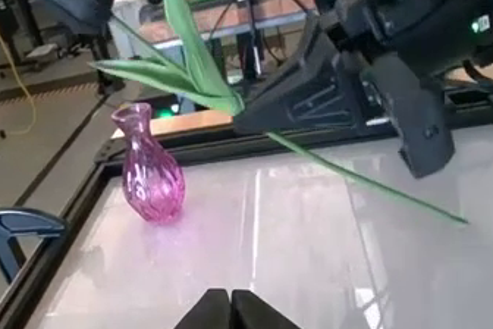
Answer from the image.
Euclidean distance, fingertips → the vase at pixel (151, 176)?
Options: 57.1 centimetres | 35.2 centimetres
35.2 centimetres
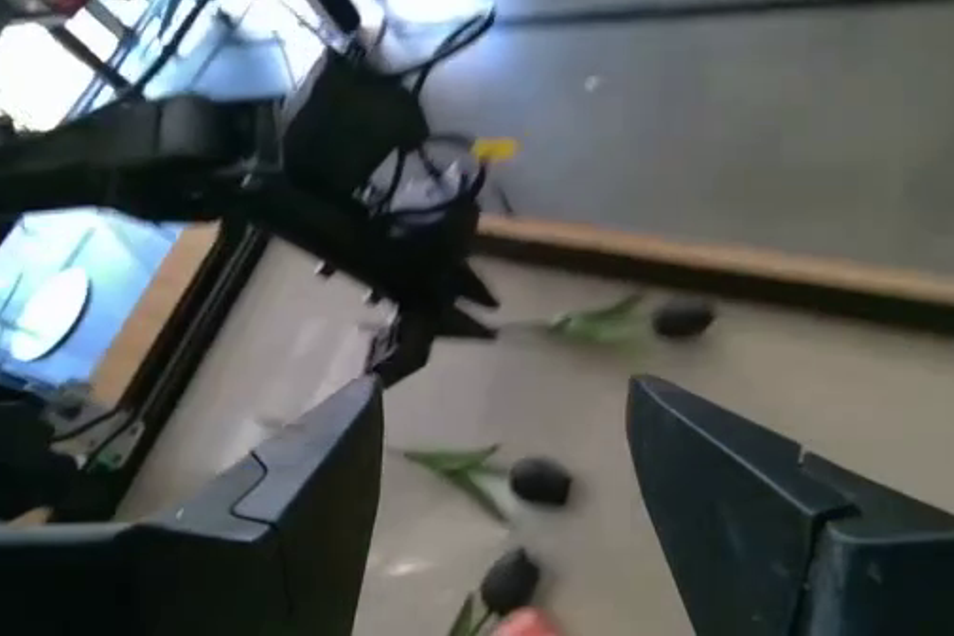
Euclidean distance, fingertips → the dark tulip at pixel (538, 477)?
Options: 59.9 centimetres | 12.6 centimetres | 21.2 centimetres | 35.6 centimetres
35.6 centimetres
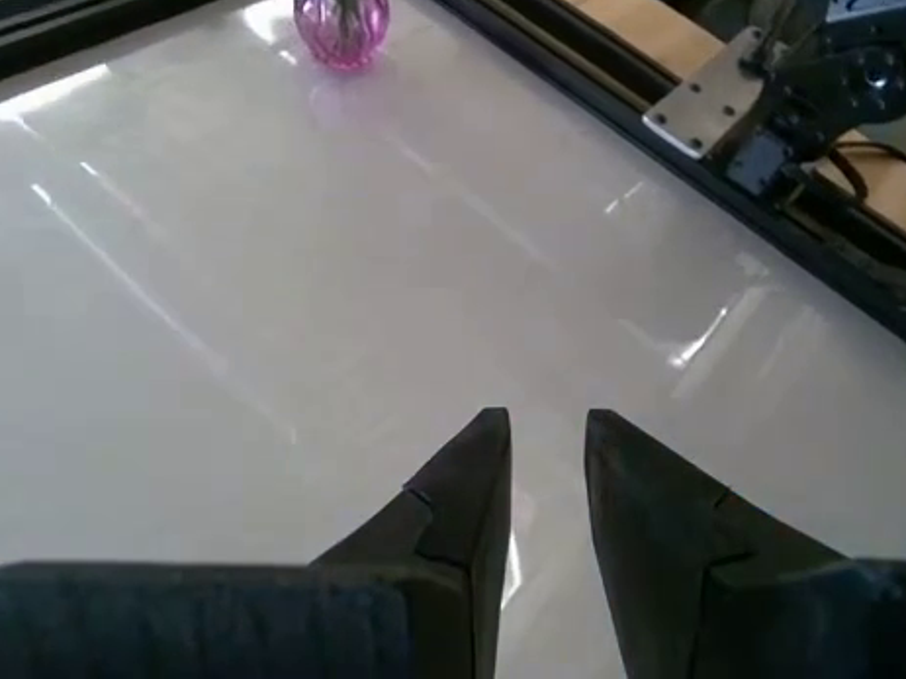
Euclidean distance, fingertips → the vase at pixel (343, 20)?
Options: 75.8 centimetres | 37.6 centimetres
37.6 centimetres
